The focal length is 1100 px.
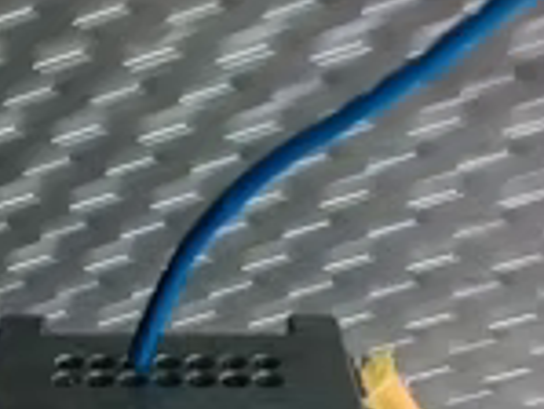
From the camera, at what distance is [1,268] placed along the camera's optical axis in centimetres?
27.8

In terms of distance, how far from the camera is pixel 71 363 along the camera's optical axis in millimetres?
122

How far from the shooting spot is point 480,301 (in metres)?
0.283

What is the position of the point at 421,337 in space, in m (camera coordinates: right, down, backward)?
(0.039, 0.035, -0.292)

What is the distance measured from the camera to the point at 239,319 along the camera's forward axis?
0.946 ft

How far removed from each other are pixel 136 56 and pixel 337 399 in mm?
137

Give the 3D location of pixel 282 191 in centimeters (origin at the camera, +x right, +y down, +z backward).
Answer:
(0.3, -0.3, -26.1)

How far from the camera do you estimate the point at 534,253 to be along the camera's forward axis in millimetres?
273

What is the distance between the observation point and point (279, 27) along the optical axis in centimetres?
23.4

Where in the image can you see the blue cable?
(388, 93)

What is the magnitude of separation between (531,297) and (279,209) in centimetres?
6.8

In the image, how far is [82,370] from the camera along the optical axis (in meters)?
0.120

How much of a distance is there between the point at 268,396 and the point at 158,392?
0.039 ft

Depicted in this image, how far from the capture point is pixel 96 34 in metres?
0.235

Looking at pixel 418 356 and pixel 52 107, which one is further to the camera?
pixel 418 356

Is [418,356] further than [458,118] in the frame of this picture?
Yes

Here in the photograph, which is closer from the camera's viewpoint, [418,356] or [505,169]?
[505,169]

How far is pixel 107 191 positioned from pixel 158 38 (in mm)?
44
